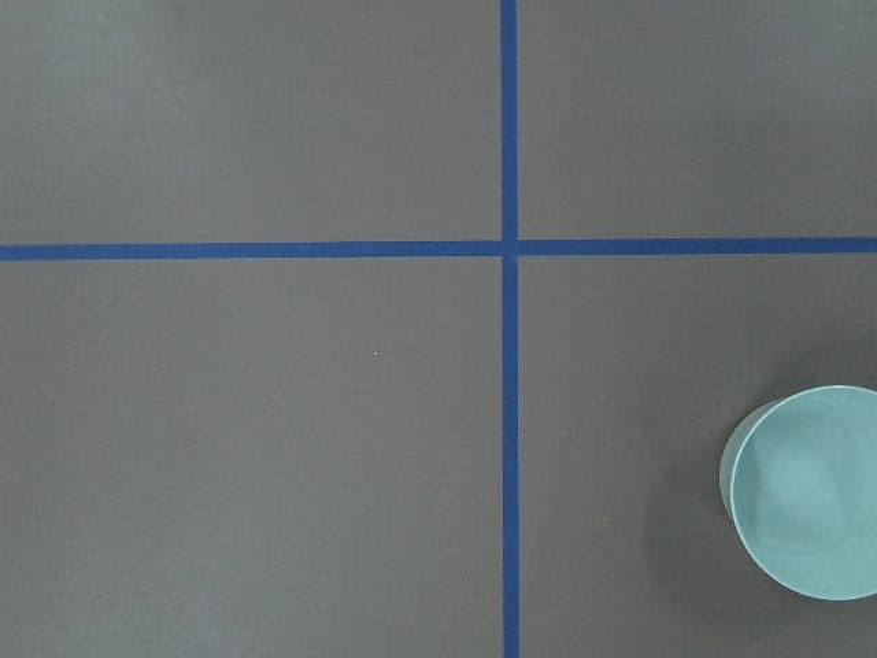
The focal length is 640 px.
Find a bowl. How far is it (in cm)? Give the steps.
Position in the image: (811, 491)
Edge pixels: (797, 392), (797, 592)
Span in the image = 592 - 392 = 200 px
Physical span ~ 11.9 cm
Depth = focal length * physical span / span in the image = 640 * 11.9 / 200 = 38.1 cm
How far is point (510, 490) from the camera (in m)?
0.408
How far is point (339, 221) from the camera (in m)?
0.413
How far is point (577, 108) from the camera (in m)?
0.408
